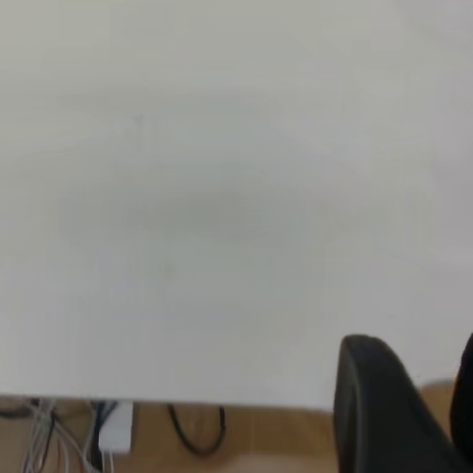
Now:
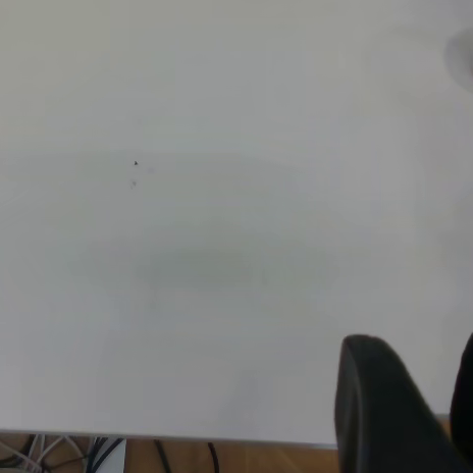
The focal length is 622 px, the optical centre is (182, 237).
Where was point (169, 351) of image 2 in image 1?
[177, 315]
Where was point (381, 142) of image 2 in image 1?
[397, 94]
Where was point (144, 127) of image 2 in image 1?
[148, 81]
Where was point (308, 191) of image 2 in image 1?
[319, 148]
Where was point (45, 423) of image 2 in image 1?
[54, 388]
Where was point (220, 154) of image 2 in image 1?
[228, 109]
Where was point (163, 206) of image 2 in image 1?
[169, 165]
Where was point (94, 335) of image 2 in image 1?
[101, 300]
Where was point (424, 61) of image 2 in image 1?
[443, 6]
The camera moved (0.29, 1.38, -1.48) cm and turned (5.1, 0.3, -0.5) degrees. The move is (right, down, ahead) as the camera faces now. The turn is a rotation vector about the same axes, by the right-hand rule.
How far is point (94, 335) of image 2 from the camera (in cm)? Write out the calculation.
Same point in image 1: (101, 300)
Lens distortion: small
With the camera's turn undone = (101, 300) rotated by (-5.1, -0.3, 0.5) degrees = (96, 356)
Shift in y = 356 − 335 = 21 px
Pixels from centre = 356 − 237 = 119 px
Depth = (focal length × move down − pixels from centre × move ahead) / shift = (622 × 1.38 − 119 × (-1.48)) / 21 = (858.36 − (-176.12)) / 21 = 1034.48 / 21 = 49.3 cm
